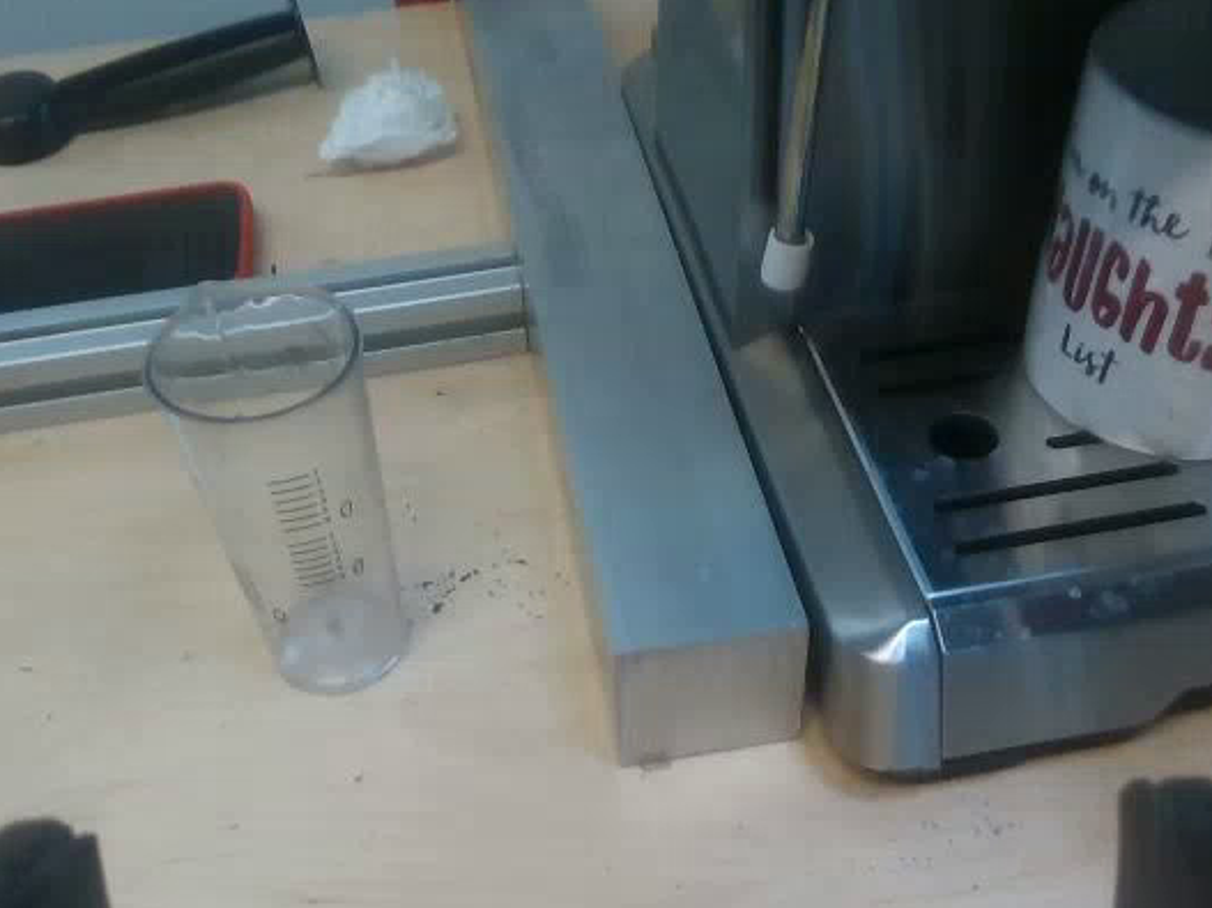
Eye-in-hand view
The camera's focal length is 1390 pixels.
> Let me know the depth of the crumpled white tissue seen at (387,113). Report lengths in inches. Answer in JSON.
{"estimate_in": 22.6}
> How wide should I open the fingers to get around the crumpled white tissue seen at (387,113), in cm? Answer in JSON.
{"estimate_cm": 5.2}
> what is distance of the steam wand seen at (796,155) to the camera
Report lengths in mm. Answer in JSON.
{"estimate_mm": 370}
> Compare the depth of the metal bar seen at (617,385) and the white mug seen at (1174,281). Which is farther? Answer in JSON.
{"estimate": "metal bar"}
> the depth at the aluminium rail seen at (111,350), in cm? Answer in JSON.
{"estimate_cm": 47.0}
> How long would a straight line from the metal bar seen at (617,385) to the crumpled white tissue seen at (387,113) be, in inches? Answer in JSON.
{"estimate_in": 8.9}
